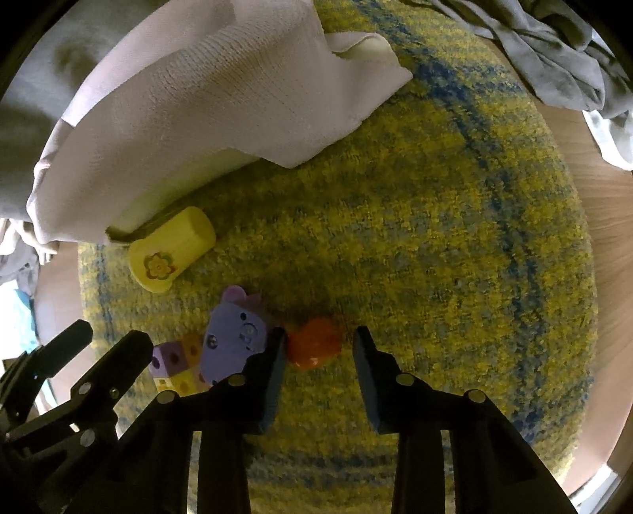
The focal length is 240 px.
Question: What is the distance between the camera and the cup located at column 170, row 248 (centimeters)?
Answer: ~12.7 cm

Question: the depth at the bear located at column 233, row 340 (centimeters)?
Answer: ~12.1 cm

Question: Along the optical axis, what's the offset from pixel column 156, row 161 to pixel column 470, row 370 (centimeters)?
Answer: ~3.3 cm

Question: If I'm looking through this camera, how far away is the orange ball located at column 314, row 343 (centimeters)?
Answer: ~11.6 cm

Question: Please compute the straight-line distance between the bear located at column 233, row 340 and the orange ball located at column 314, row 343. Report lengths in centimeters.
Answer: ~4.4 cm

